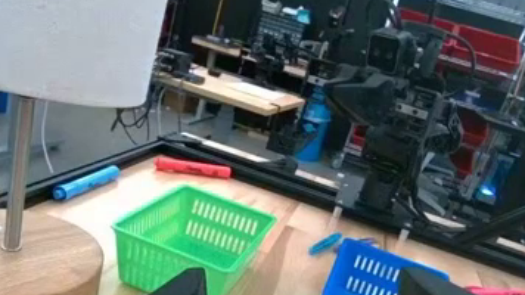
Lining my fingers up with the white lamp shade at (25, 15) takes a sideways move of 142 mm left.
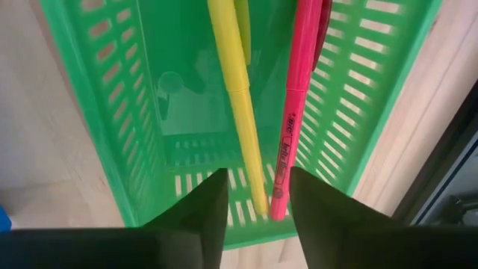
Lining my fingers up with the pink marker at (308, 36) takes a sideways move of 18 mm right.
